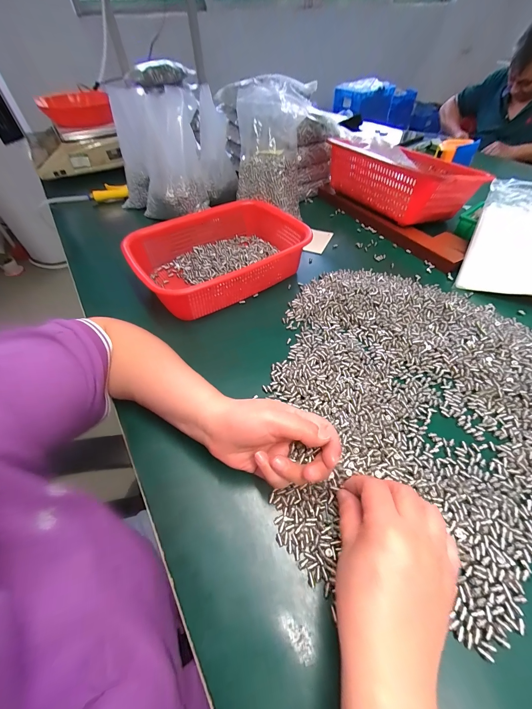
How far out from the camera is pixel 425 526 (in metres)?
0.197

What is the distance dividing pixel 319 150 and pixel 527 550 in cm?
77.6

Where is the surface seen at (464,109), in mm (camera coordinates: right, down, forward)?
(1028, -1269, 1408)

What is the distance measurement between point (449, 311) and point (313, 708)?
45.4 centimetres

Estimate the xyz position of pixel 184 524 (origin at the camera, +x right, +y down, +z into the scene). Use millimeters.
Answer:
(-78, 162, 258)

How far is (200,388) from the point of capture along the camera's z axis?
269 millimetres

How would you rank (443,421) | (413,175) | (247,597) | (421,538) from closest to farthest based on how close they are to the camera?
(421,538)
(247,597)
(443,421)
(413,175)

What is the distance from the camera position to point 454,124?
4.295 feet

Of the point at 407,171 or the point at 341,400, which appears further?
the point at 407,171

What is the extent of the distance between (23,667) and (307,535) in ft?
0.649

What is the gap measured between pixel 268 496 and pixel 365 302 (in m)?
0.309

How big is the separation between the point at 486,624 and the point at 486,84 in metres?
2.113

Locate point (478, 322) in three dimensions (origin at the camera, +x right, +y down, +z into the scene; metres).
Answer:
(0.302, -0.046, 0.386)

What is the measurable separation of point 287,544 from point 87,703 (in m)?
0.155

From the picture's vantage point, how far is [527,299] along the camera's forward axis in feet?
1.401

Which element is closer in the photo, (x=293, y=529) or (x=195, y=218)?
(x=293, y=529)

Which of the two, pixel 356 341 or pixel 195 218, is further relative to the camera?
pixel 195 218

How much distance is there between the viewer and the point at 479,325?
0.382m

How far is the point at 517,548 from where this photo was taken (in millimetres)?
237

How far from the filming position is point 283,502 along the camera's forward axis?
26.3 cm

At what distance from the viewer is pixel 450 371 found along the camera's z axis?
0.356m

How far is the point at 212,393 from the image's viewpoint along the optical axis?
0.877 feet

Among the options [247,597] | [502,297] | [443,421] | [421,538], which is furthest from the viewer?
[502,297]
